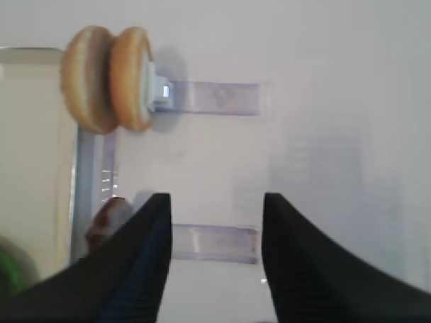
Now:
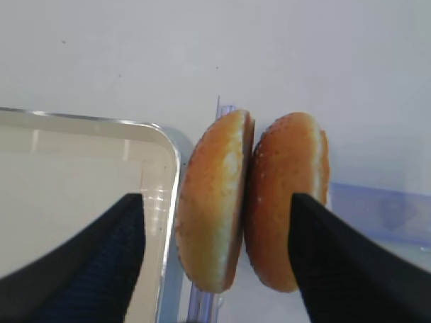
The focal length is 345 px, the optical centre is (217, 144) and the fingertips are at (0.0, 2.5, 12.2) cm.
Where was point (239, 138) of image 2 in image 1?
[87, 35]
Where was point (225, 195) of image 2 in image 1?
[77, 62]
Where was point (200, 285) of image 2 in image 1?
[77, 118]
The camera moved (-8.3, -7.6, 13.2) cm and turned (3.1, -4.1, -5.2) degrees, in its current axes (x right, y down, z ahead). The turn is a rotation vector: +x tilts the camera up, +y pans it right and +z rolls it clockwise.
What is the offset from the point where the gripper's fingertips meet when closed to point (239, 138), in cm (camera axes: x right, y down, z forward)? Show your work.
Same point in image 1: (87, 35)
Lens distortion: small
Corrected for the turn = (87, 35) rotated by (-3.1, 4.1, 5.2) degrees = (125, 48)
Shift in x = 125 - 239 = -114 px
Pixels from centre = 125 - 217 = -92 px
Depth = (focal length × move right - pixels from centre × move ahead) / shift = (345 × (-8.3) - (-92) × 13.2) / (-114) = (-2863.5 - (-1214.4)) / (-114) = -1649.1 / (-114) = 14.5 cm
Right of the camera = (x - centre x) × depth / focal length = (239 - 217) × 14.5 / 345 = 0.9 cm
Down from the camera = (y - centre y) × depth / focal length = (138 - 144) × 14.5 / 345 = -0.3 cm
Offset = (right, down, depth) - fingertips = (0.9, -0.3, 14.5) - (0.0, 2.5, 12.2) = (0.9, -2.8, 2.3) cm
Is that point where the fingertips would close? no
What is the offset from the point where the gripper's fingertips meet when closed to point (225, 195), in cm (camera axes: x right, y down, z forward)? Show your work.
Same point in image 1: (77, 62)
Lens distortion: small
Corrected for the turn = (77, 62) rotated by (-3.1, 4.1, 5.2) degrees = (113, 73)
Shift in y = 73 - 195 = -122 px
Pixels from centre = 73 - 144 = -71 px
Depth = (focal length × move down - pixels from centre × move ahead) / shift = (345 × (-7.6) - (-71) × 13.2) / (-122) = (-2622 - (-937.2)) / (-122) = -1684.8 / (-122) = 13.8 cm
Right of the camera = (x - centre x) × depth / focal length = (225 - 217) × 13.8 / 345 = 0.3 cm
Down from the camera = (y - centre y) × depth / focal length = (195 - 144) × 13.8 / 345 = 2.0 cm
Offset = (right, down, depth) - fingertips = (0.3, 2.0, 13.8) - (0.0, 2.5, 12.2) = (0.3, -0.5, 1.6) cm
Is that point where the fingertips would close? no
